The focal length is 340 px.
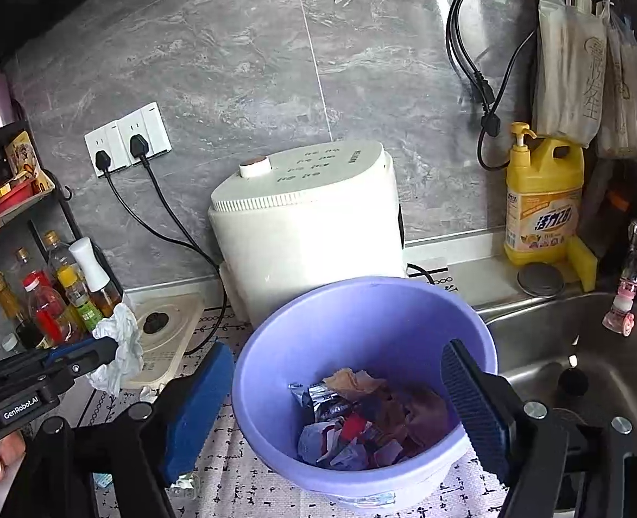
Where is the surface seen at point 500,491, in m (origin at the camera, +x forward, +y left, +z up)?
(0.229, -0.173, -0.228)

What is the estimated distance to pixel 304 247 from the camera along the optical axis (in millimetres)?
310

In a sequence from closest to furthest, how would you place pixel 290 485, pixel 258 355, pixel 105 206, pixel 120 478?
pixel 120 478 → pixel 258 355 → pixel 290 485 → pixel 105 206

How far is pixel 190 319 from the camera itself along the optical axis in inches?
21.77

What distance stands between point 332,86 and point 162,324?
1.609ft

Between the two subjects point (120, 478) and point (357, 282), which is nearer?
point (120, 478)

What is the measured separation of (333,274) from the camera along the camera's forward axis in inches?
12.64

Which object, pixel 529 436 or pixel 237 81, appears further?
pixel 237 81

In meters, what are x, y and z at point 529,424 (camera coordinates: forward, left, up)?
(0.062, -0.051, -0.041)

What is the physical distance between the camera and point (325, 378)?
1.104ft

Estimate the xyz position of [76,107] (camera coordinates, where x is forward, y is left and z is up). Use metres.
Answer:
(0.448, 0.452, 0.274)

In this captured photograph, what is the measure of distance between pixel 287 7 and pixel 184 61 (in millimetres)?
176

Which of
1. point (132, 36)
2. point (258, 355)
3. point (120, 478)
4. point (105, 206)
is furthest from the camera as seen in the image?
point (105, 206)

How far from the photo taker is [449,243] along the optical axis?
0.55m

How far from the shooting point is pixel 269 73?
43.2 centimetres

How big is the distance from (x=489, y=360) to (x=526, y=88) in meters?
0.45

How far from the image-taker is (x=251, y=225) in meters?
0.31

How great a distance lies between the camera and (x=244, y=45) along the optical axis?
410 mm

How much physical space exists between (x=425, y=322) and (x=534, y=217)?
31.0 centimetres

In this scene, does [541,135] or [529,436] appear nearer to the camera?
[529,436]

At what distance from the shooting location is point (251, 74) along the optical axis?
0.43 metres

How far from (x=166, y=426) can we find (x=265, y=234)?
249mm

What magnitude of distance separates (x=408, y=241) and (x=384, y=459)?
15.25 inches
